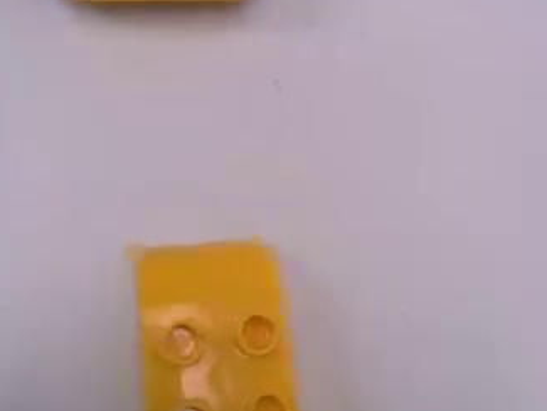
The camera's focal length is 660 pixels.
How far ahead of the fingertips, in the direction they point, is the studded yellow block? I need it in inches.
1.0
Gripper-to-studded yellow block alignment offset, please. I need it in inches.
left: 0.3, then down: 1.2
